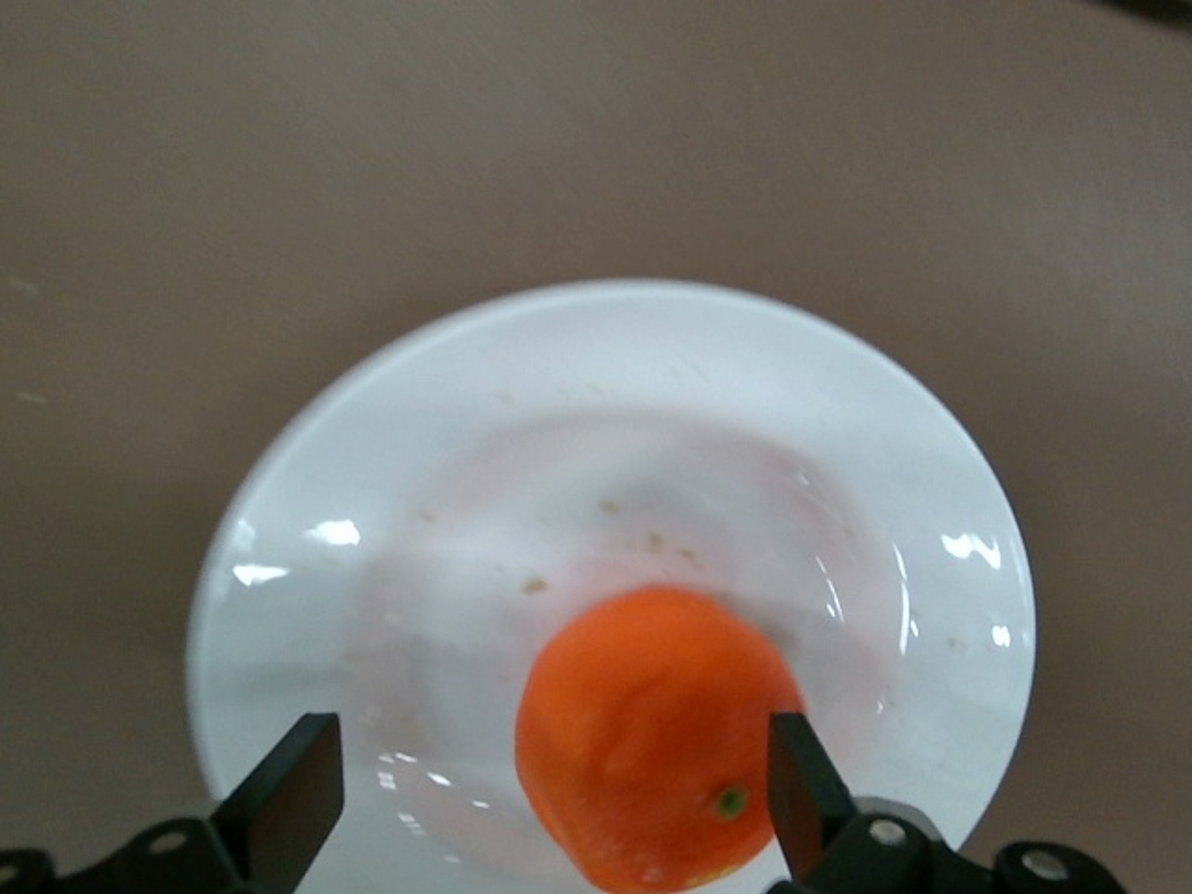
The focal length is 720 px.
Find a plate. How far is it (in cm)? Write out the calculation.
Pixel: (561, 447)
Edges: (190, 636), (1018, 532)
Apparent size = √((1018 − 190)² + (636 − 532)²) = 835 px
Physical size ≈ 22.2 cm
Distance from the camera = focal length × physical size / apparent size = 720 × 22.2 / 835 = 19.1 cm
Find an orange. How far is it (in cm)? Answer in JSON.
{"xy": [652, 697], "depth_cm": 16.8}
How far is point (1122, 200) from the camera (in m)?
0.20
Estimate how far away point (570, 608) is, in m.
0.20
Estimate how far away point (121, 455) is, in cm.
20.1
